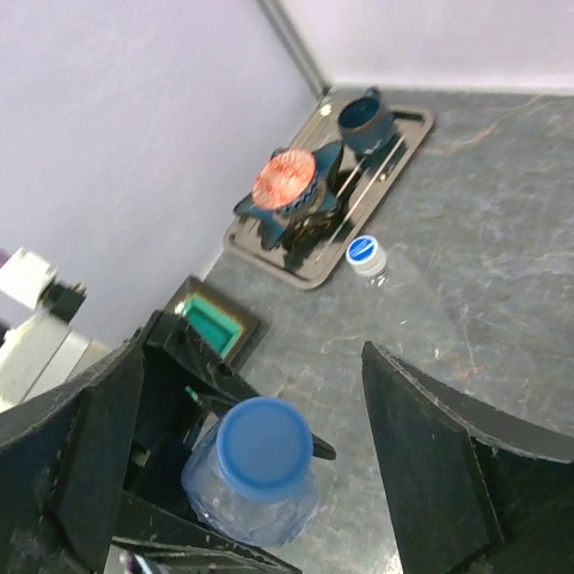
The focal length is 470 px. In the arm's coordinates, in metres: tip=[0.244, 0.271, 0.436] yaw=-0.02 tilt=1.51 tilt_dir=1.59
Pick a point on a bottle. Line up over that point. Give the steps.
Bottle: at (249, 481)
Where the gripper would land: (501, 532)
Gap right in the image ≈ -0.011 m
Gap up in the image ≈ -0.034 m (measured in the arm's xy plane; from this camera angle, the point appears above the landing spot)
Image right, in the arm's axes = (cos(yaw), sin(yaw)) = (cos(-0.02), sin(-0.02)) = (1.000, -0.020)
Image up, in the arm's axes = (-sin(yaw), cos(yaw)) = (0.020, 1.000)
Move = gap right × image right + gap up × image up = -0.011 × (1.000, -0.020) + (-0.034) × (0.020, 1.000) = (-0.012, -0.034) m
Goal = tip + move = (0.244, 0.271) + (-0.012, -0.034) = (0.232, 0.237) m
Length of the move = √((-0.012)² + (-0.034)²) = 0.036 m
Lined up already (within 0.02 m)? 0.036 ≥ 0.02, so no
